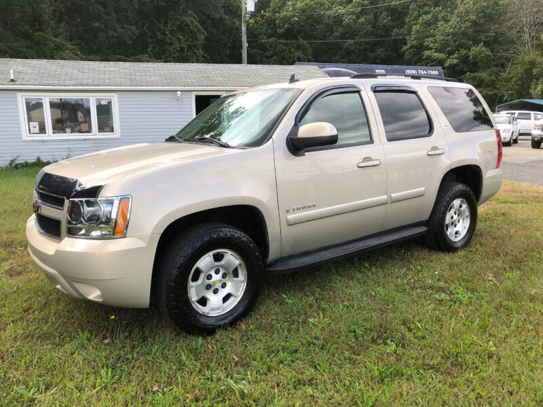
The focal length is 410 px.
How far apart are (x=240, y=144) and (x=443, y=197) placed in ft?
7.80

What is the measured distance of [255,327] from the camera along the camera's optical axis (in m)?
3.13

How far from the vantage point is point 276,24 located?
142 feet

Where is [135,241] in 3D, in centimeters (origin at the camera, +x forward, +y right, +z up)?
(261, -86, -24)

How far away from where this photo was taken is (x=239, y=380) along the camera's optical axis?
2.54 metres

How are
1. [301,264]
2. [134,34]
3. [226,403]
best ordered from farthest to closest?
[134,34]
[301,264]
[226,403]

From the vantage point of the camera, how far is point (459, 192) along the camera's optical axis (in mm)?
4469

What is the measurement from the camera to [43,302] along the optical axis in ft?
11.5

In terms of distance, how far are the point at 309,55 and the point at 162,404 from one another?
44.3 m

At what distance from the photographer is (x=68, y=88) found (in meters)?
13.2

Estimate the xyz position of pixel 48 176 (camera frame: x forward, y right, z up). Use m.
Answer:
(3.03, -1.64, 0.20)

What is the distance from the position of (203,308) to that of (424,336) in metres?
1.60

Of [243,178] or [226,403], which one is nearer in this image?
[226,403]

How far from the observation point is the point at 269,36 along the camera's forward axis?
143 ft

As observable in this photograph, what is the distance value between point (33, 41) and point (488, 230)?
102 feet

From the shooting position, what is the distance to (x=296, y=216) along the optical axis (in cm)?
328

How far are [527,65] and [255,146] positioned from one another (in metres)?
44.3

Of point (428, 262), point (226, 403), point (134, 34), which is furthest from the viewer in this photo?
point (134, 34)

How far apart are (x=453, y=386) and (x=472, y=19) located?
45104 mm

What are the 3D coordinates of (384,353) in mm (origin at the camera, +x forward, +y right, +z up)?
(2775, 762, -1009)

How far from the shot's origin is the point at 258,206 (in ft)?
10.1

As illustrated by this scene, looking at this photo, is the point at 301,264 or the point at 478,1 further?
the point at 478,1

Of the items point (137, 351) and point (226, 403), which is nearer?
point (226, 403)
